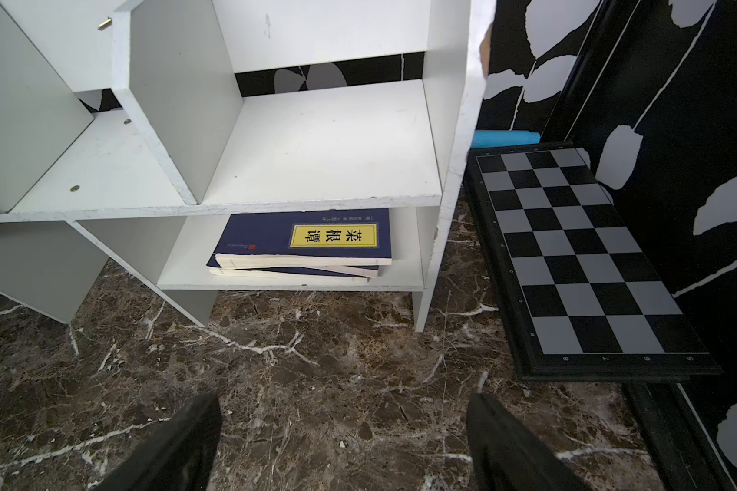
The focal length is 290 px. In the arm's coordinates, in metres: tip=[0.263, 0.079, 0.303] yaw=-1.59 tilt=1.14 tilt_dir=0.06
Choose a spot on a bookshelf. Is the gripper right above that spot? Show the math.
Bookshelf: at (199, 155)
Spot straight below the gripper: (380, 463)
Offset right in the picture ~ -0.115 m
Offset up in the picture ~ 0.169 m
Picture right, in the arm's axes = (cos(yaw), sin(yaw)) = (cos(-1.59), sin(-1.59)) = (-0.019, -1.000)
Picture up, in the arm's axes = (-sin(yaw), cos(yaw)) = (1.000, -0.019)
Move = offset right * picture right + offset up * picture up = -0.115 * (-0.019, -1.000) + 0.169 * (1.000, -0.019) = (0.171, 0.112) m
Goal = tip + move = (0.263, 0.079) + (0.171, 0.112) = (0.434, 0.191) m
Distance to move = sqrt(0.171**2 + 0.112**2) = 0.204 m
Lined up (within 0.02 m)? 0.204 >= 0.02, so no
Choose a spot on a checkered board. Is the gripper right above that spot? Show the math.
Checkered board: at (596, 321)
Spot straight below the gripper: (380, 463)
Offset right in the picture ~ 0.259 m
Offset up in the picture ~ 0.124 m
Picture right, in the arm's axes = (cos(yaw), sin(yaw)) = (cos(-1.59), sin(-1.59)) = (-0.019, -1.000)
Picture up, in the arm's axes = (-sin(yaw), cos(yaw)) = (1.000, -0.019)
Move = offset right * picture right + offset up * picture up = 0.259 * (-0.019, -1.000) + 0.124 * (1.000, -0.019) = (0.119, -0.261) m
Goal = tip + move = (0.263, 0.079) + (0.119, -0.261) = (0.382, -0.182) m
Distance to move = sqrt(0.119**2 + (-0.261)**2) = 0.287 m
Lined up (within 0.02 m)? 0.287 >= 0.02, so no
